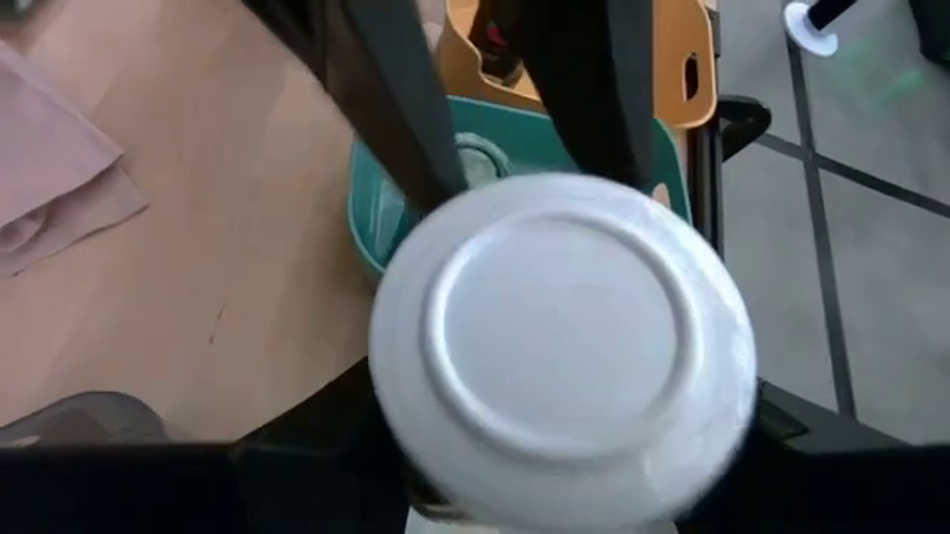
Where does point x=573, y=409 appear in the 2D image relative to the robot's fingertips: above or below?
Below
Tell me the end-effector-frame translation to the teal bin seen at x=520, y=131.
Right 0.023 m, up 0.024 m and forward 0.264 m
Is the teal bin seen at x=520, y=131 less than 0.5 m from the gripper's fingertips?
Yes
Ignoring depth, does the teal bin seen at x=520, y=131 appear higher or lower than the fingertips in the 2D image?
Higher
